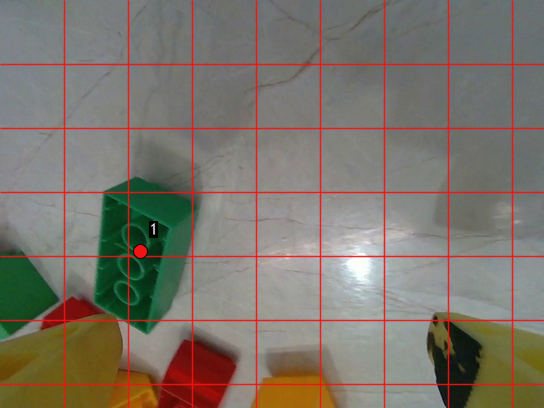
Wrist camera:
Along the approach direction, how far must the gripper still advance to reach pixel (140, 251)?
44 mm.
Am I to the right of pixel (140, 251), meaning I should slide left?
Yes.
